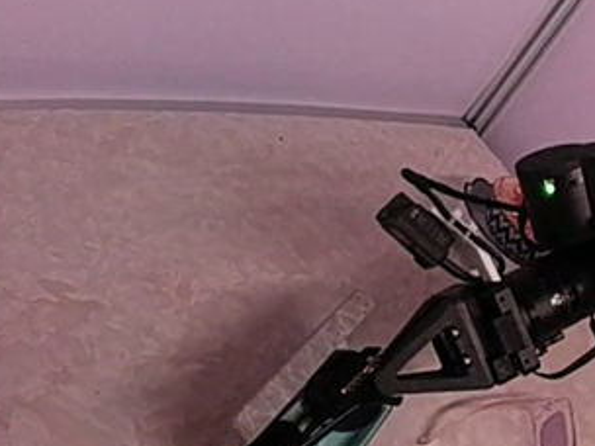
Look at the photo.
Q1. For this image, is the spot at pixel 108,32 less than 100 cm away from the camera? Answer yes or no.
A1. Yes

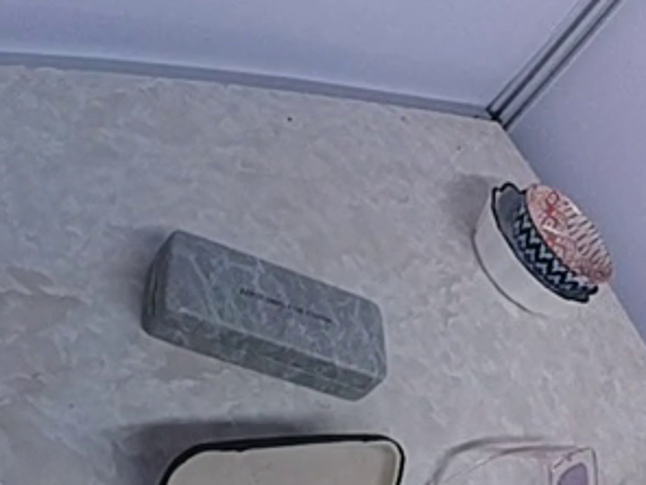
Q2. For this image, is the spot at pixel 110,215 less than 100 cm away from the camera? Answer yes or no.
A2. Yes

